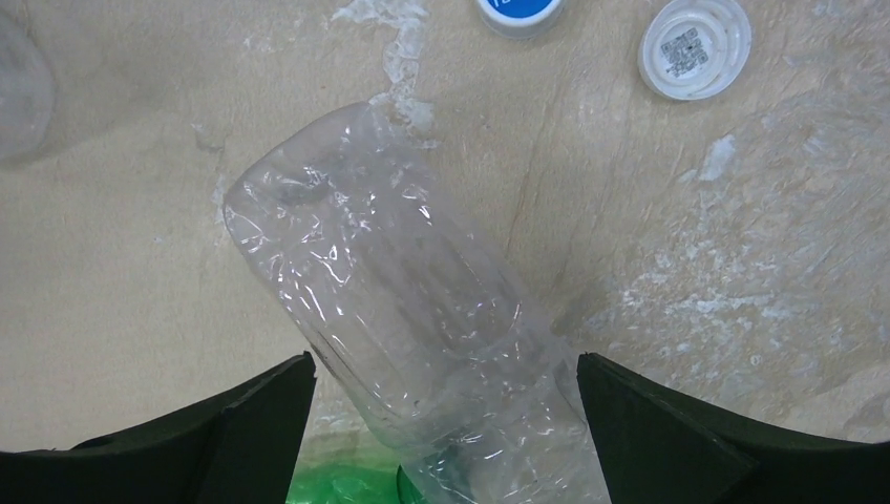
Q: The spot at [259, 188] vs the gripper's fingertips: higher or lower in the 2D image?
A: higher
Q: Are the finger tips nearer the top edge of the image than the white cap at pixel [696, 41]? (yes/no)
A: no
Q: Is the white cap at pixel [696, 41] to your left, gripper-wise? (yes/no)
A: no
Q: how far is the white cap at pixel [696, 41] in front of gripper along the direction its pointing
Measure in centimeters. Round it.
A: 7
